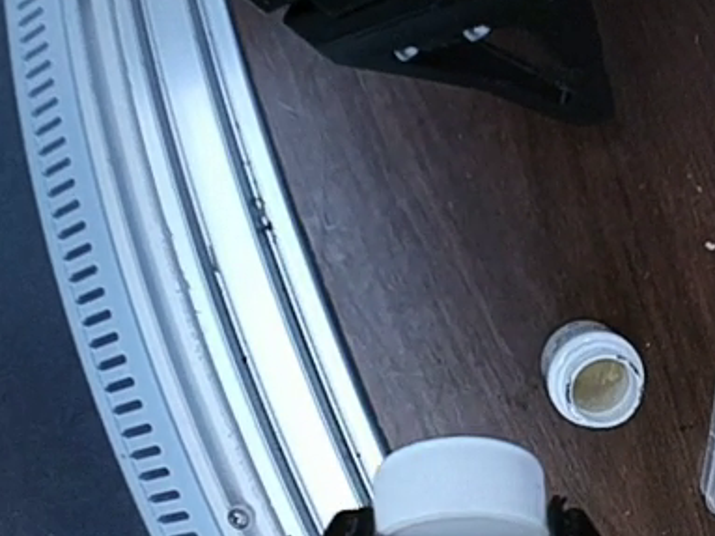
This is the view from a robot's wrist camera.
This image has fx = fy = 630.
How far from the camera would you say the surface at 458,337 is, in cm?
about 25.3 cm
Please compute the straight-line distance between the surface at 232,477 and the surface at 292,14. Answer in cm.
about 20.8 cm
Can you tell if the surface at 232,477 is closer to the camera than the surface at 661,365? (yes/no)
no
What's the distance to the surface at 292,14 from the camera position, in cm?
about 13.7 cm
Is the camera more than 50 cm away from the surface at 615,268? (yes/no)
no
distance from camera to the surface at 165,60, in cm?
about 27.9 cm
